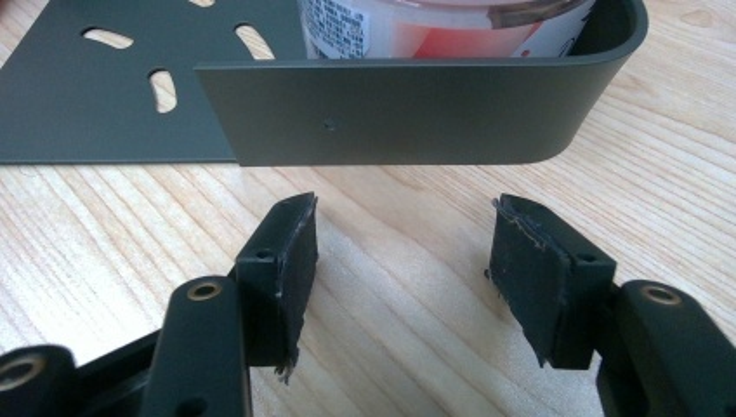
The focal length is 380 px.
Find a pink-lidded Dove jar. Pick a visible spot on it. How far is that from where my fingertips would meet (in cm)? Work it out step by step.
Where the fingertips would meet: at (397, 230), depth ≈ 11.2 cm
Pink-lidded Dove jar: at (353, 28), depth ≈ 9.7 cm
Forward = object depth - fingertip depth = 9.7 - 11.2 = -1.5 cm
Right of the fingertips ≈ -1.2 cm
Down from the fingertips ≈ -5.3 cm
Total distance = sqrt(forward^2 + right^2 + down^2) = sqrt((-1.5)^2 + (-1.2)^2 + (-5.3)^2) = 5.6 cm
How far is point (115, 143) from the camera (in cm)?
13.1
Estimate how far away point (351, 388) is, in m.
0.09
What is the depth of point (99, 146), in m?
0.13
